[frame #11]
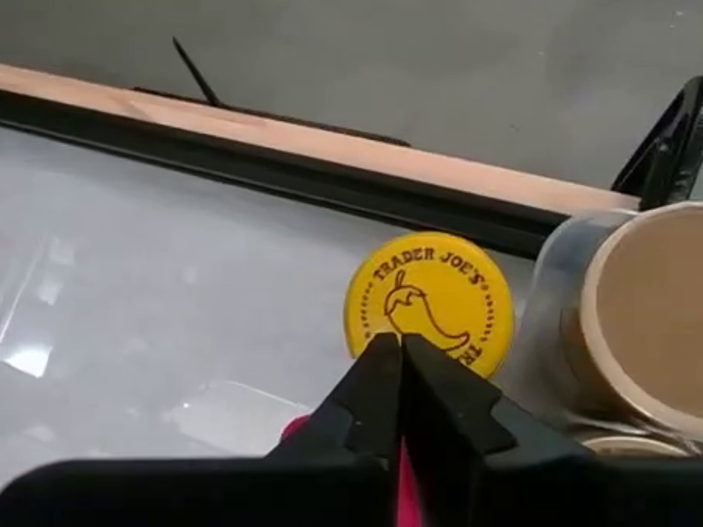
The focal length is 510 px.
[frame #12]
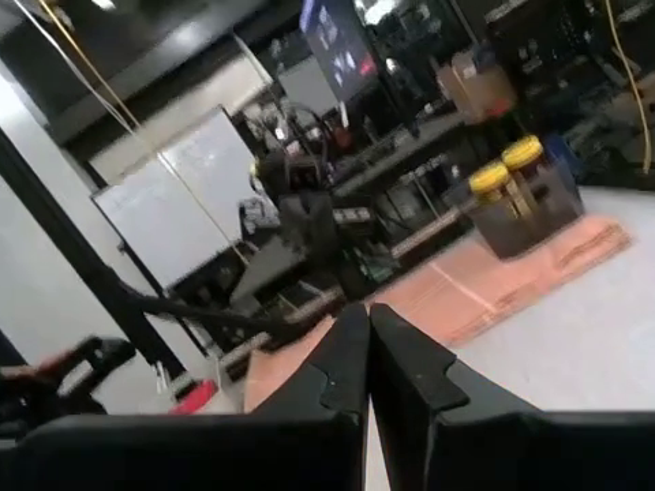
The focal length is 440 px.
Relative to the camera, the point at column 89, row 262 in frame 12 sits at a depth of 75 cm.
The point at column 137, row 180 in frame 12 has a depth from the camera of 320 cm.
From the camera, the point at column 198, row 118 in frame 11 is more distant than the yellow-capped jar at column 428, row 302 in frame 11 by 16 cm.
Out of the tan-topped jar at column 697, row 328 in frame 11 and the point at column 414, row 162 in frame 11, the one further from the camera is the point at column 414, row 162 in frame 11.
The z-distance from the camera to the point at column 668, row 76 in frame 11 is 114 cm.
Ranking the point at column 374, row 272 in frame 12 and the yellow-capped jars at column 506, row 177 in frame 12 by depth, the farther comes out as the point at column 374, row 272 in frame 12.
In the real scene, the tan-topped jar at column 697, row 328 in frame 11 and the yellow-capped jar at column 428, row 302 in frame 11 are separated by 7 cm, point to point.
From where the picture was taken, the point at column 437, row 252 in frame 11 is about 15 cm away.
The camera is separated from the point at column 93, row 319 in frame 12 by 297 cm.
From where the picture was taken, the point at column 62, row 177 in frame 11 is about 32 cm away.
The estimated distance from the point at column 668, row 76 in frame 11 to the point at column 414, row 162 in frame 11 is 116 cm.
